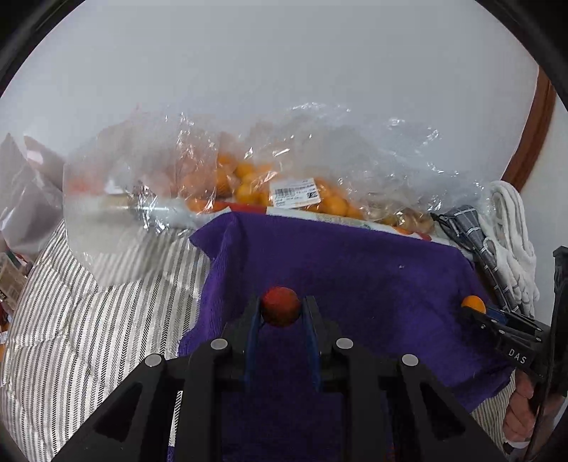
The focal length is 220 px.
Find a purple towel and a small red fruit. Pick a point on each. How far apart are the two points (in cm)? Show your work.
Purple towel: at (393, 292), depth: about 20.7 cm
Small red fruit: at (280, 302), depth: about 11.4 cm
Difference in the image plane: about 12.1 cm
Depth difference = 20.7 - 11.4 = 9.3 cm
Straight-line distance = sqrt(difference in the image plane^2 + depth difference^2) = sqrt(12.1^2 + 9.3^2) = 15.3 cm
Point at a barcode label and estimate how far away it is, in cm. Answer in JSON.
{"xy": [288, 194], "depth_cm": 25.6}
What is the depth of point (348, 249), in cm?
21.8
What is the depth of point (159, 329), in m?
0.138
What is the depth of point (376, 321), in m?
0.179
